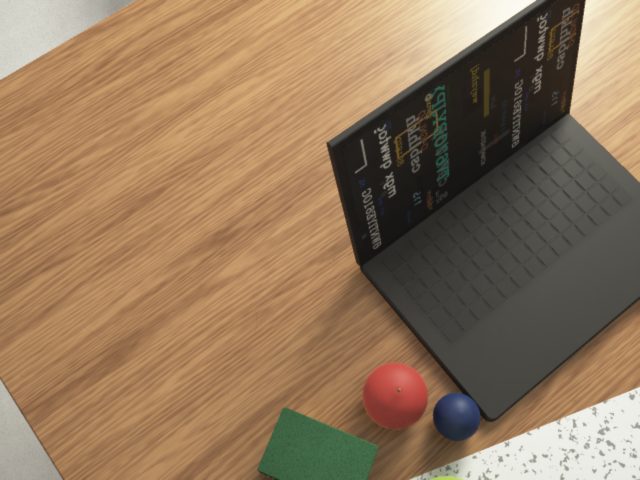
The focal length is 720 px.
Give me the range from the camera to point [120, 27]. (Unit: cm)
From where the picture was taken, point [120, 27] is about 87.3 centimetres away.
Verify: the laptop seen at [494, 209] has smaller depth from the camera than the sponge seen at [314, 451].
Nope
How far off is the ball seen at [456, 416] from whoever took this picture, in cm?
The ball seen at [456, 416] has a depth from the camera of 66.6 centimetres.
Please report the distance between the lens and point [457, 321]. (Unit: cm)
The photo places point [457, 321] at a depth of 73.1 centimetres.
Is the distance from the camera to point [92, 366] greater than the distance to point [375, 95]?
Nope
